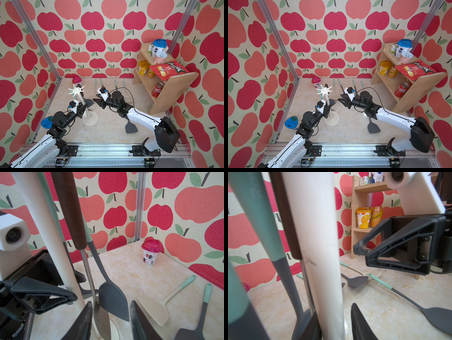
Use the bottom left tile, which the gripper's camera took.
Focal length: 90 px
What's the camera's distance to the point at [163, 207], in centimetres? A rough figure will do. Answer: 54 cm.
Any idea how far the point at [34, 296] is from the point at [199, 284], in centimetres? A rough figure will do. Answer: 56 cm.
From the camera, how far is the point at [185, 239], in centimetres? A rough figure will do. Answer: 49 cm.
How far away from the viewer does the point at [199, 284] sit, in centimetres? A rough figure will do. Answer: 41 cm.
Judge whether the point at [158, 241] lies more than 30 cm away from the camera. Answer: Yes.
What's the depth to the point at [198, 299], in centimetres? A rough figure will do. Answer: 37 cm.
